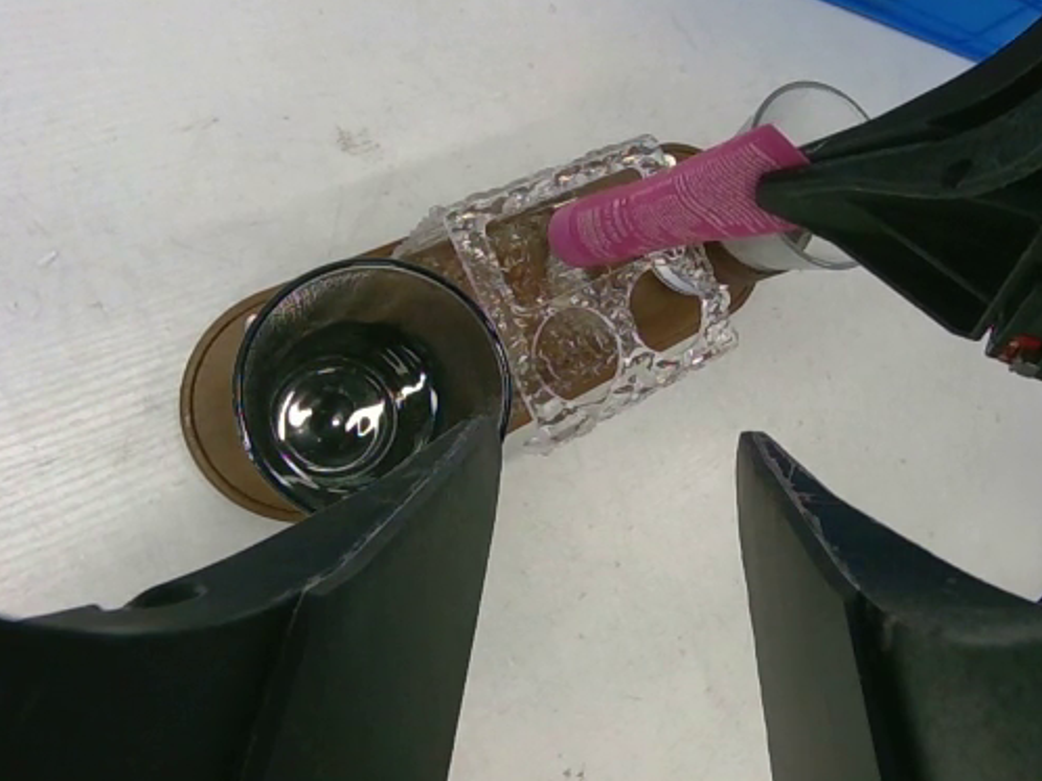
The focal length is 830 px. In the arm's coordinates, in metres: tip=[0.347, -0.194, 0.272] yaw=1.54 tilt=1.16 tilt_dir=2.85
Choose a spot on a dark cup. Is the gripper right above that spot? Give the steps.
Dark cup: at (369, 356)
Where the gripper would land: (351, 489)
Gap right in the image ≈ -0.012 m, ignoring height (the point only appears right of the landing spot because of the viewpoint)
Gap up in the image ≈ 0.045 m
Image right, in the arm's axes = (cos(yaw), sin(yaw)) = (cos(1.54), sin(1.54)) = (0.031, 1.000)
Image up, in the arm's axes = (-sin(yaw), cos(yaw)) = (-1.000, 0.031)
Move = gap right * image right + gap up * image up = -0.012 * (0.031, 1.000) + 0.045 * (-1.000, 0.031) = (-0.045, -0.011) m
Target = tip + move = (0.347, -0.194) + (-0.045, -0.011) = (0.302, -0.205) m
Distance to move = sqrt((-0.045)^2 + (-0.011)^2) = 0.046 m
Lined up (within 0.02 m)? 0.046 >= 0.02, so no
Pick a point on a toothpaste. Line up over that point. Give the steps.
Toothpaste: at (699, 204)
Where the gripper would land: (351, 489)
Gap right in the image ≈ 0.076 m
Gap up in the image ≈ 0.092 m
Image right, in the arm's axes = (cos(yaw), sin(yaw)) = (cos(1.54), sin(1.54)) = (0.031, 1.000)
Image up, in the arm's axes = (-sin(yaw), cos(yaw)) = (-1.000, 0.031)
Move = gap right * image right + gap up * image up = 0.076 * (0.031, 1.000) + 0.092 * (-1.000, 0.031) = (-0.090, 0.079) m
Target = tip + move = (0.347, -0.194) + (-0.090, 0.079) = (0.257, -0.115) m
Distance to move = sqrt((-0.090)^2 + 0.079^2) = 0.120 m
Lined up already (within 0.02 m)? 0.120 >= 0.02, so no
